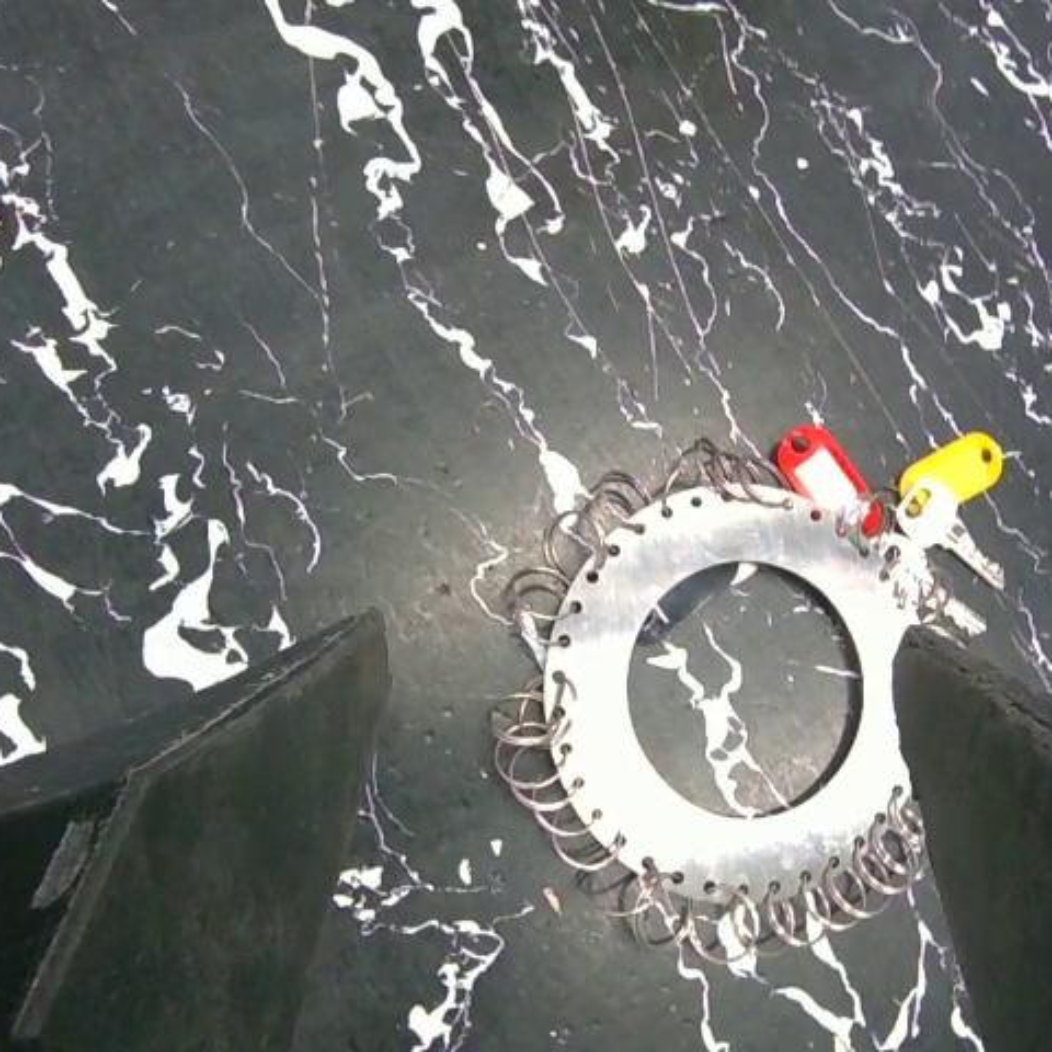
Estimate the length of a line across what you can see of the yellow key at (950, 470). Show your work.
Actual span ~ 2.2 cm
Endpoints: (939, 451), (967, 501)
Span in pixels = sqrt((967 - 939)**2 + (501 - 451)**2) = 57 px
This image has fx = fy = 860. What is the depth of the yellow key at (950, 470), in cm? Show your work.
Distance = focal length * actual span / span in pixels = 860 * 2.2 / 57 = 33.2 cm
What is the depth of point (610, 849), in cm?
27.2
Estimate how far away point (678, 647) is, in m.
0.294
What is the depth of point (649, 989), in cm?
27.0
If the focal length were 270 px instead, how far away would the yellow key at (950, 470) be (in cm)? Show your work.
Distance = focal length * actual span / span in pixels = 270 * 2.2 / 57 = 10.4 cm
